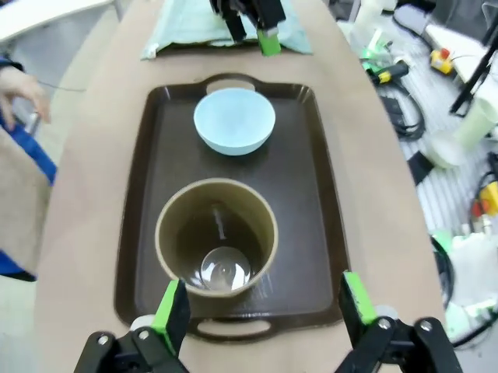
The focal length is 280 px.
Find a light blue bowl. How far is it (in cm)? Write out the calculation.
Location: (234, 118)
Edge pixels: (194, 121), (274, 121)
Size in the image = 274 − 194 = 80 px
Real size ≈ 11.0 cm
Distance from the camera = focal length × real size / size in the image = 280 × 11.0 / 80 = 38.5 cm
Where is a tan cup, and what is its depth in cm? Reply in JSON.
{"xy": [216, 231], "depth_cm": 30.2}
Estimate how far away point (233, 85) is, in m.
0.477
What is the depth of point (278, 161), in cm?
41.9
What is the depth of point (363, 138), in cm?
45.2
